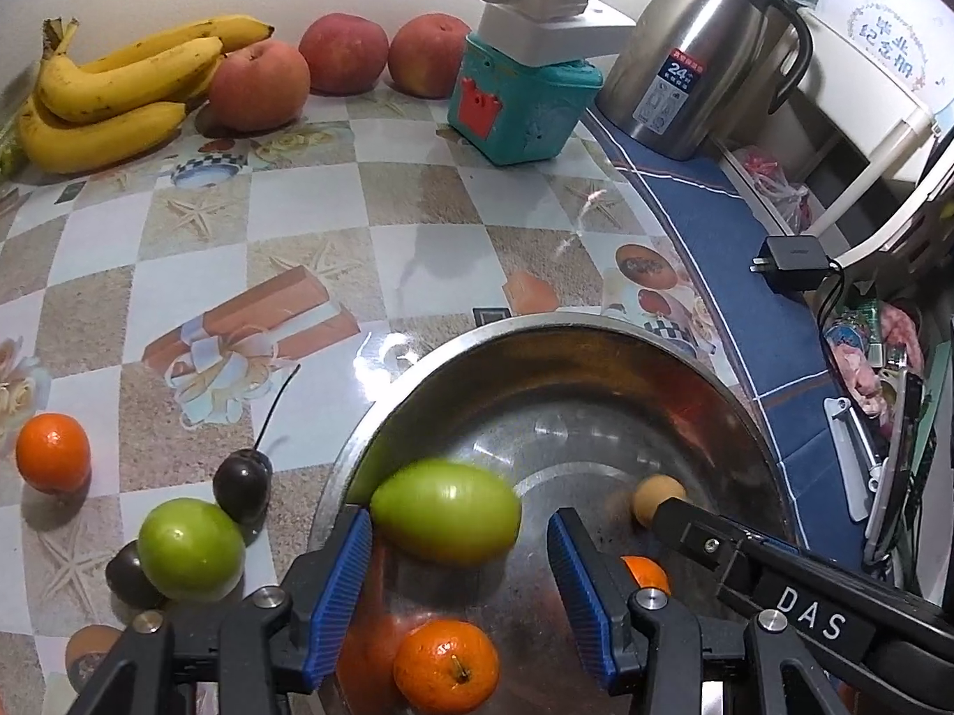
Q1. Keeping the teal box at (521, 100) where it is, which way must the steel bowl at (713, 393) be moved to reach it, right or left?
a) right b) left
A1. b

Q2. Going from the blurred green fruit at (446, 520) to the steel bowl at (713, 393), what are the camera-frame left/right, up/down and forward/back distances?
a) right by 0.136 meters; up by 0.041 meters; forward by 0.063 meters b) right by 0.136 meters; down by 0.041 meters; forward by 0.063 meters c) left by 0.136 meters; down by 0.041 meters; forward by 0.063 meters d) left by 0.136 meters; up by 0.041 meters; forward by 0.063 meters
A2. a

Q3. Looking from the small tan fruit at (657, 496) in the image, is the teal box at (521, 100) up or down?
a) up b) down
A3. a

